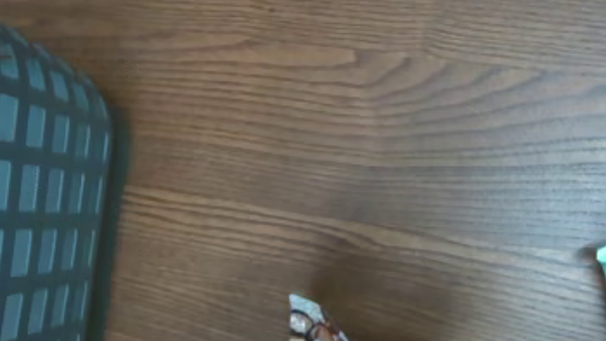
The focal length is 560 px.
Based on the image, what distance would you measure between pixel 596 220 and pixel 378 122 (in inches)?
6.32

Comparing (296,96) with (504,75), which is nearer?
(504,75)

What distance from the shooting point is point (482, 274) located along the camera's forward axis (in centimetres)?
36.4

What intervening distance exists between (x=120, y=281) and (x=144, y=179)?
0.080 meters

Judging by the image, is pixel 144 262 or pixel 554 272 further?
pixel 144 262

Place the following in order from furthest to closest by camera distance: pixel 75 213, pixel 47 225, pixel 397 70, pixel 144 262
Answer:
pixel 144 262
pixel 397 70
pixel 75 213
pixel 47 225

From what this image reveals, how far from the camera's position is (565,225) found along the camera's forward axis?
1.157 ft

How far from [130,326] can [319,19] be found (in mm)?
268

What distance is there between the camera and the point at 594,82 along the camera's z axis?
358 mm

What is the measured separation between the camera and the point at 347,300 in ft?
1.274

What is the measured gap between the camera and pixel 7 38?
314mm

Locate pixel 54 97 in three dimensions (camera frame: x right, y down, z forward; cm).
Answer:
(-14.1, -4.1, 34.2)

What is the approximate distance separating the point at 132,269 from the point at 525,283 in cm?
28.7

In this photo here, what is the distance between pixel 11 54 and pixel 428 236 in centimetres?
26.6

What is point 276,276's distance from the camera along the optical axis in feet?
1.328

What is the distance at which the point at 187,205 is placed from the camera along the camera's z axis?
0.430m

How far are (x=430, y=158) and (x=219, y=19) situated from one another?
19.1cm

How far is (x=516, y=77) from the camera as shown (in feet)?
1.222

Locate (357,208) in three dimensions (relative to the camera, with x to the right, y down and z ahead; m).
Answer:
(0.039, 0.027, 0.393)

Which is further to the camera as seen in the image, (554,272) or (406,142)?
(406,142)

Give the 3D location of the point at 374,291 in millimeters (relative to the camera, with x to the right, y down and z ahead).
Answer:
(50, 84, 384)

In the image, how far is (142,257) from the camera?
1.429ft

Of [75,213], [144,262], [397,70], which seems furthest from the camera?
[144,262]
